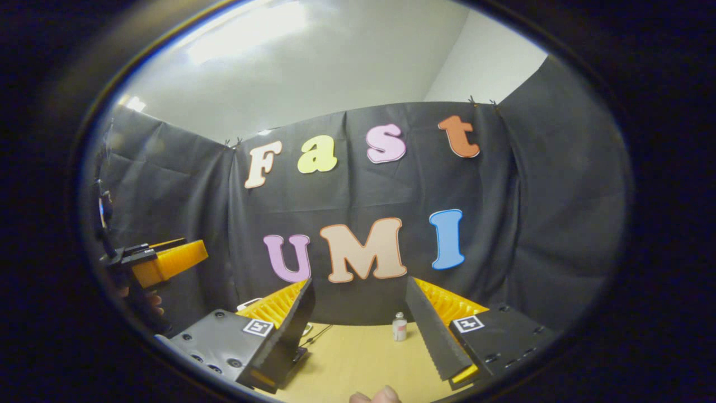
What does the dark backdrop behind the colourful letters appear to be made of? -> The backdrop appears to be made of black fabric.
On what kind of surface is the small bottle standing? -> A light yellowish tabletop
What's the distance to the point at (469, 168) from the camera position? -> approx. 76.3cm
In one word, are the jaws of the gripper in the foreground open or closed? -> Open
